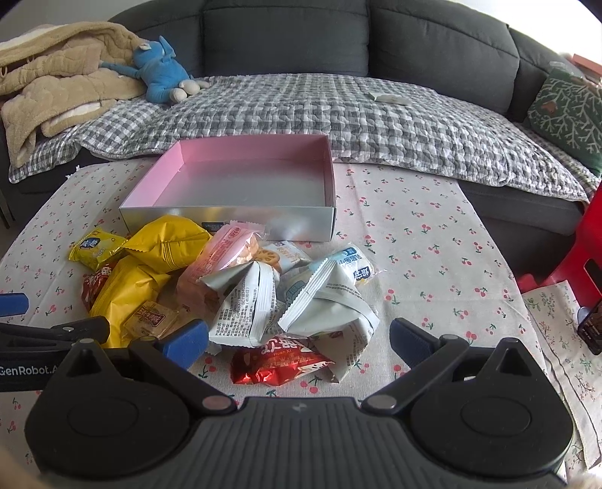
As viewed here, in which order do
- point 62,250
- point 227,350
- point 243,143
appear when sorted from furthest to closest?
point 243,143 → point 62,250 → point 227,350

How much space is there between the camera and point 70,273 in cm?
26.4

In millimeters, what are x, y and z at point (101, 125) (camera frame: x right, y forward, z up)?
(-449, 469, 296)

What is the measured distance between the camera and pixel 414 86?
0.702 meters

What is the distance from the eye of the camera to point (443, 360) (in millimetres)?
71

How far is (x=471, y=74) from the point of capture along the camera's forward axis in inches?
25.94

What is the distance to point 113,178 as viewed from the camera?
418mm

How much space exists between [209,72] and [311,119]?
60.5cm

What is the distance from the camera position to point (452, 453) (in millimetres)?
36

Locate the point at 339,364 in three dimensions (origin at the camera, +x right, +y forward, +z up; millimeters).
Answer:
(30, 189, -78)

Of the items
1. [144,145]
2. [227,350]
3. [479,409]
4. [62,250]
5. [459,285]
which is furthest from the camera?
[144,145]

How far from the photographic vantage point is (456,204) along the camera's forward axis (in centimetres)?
37.0

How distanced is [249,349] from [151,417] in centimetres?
14.4

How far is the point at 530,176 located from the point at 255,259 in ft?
1.827

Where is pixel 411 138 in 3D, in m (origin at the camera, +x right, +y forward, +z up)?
(0.190, 0.415, 0.196)

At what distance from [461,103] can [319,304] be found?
2.884ft

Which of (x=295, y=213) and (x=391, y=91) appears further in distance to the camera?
(x=391, y=91)

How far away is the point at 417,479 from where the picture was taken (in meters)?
0.032

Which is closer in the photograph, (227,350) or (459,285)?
(227,350)

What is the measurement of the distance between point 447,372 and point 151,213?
30.5 centimetres

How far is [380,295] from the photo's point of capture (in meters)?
0.253

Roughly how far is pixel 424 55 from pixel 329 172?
0.723 metres

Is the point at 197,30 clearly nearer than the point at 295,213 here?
No
